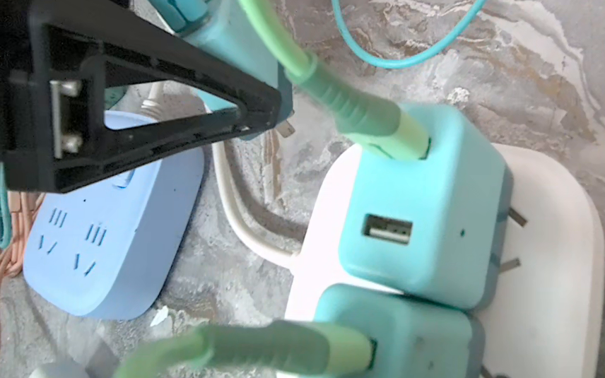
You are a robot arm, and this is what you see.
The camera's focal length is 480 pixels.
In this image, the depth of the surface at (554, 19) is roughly 7 inches.
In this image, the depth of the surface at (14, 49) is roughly 6 inches.
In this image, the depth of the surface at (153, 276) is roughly 10 inches.
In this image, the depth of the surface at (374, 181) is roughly 4 inches.
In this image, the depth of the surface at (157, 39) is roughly 6 inches.
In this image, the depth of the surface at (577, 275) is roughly 5 inches.
